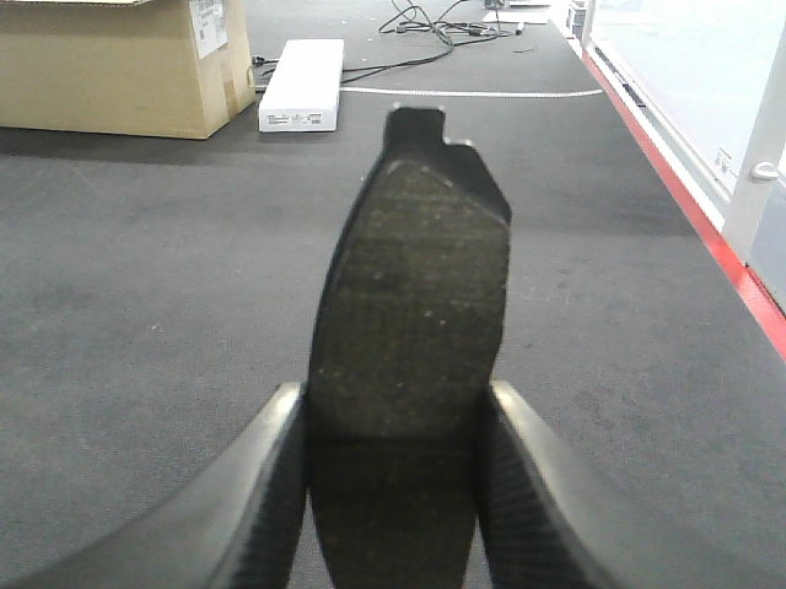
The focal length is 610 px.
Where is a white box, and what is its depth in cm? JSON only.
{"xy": [299, 101], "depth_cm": 111.0}
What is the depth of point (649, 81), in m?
1.197
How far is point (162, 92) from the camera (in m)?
1.032
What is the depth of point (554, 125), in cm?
112.1
